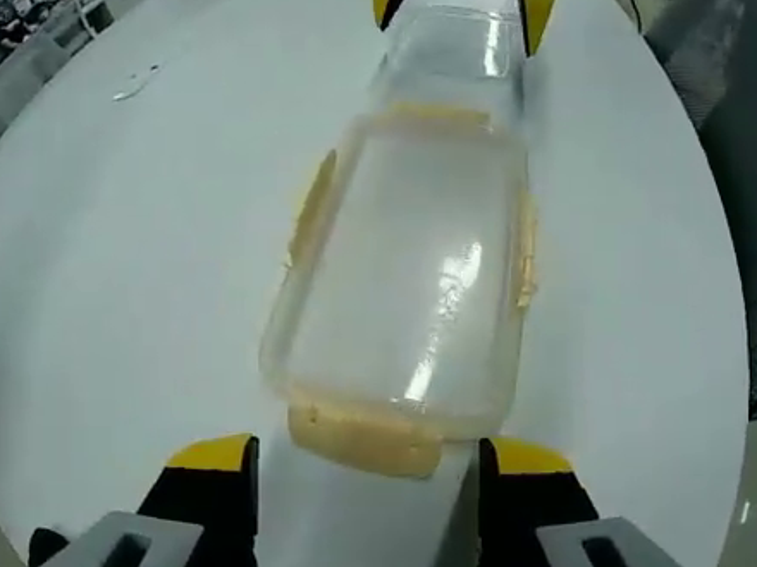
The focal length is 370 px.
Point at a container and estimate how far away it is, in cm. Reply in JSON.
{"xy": [394, 332], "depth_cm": 15.6}
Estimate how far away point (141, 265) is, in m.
0.195
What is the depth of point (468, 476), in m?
0.124
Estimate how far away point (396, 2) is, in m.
0.170
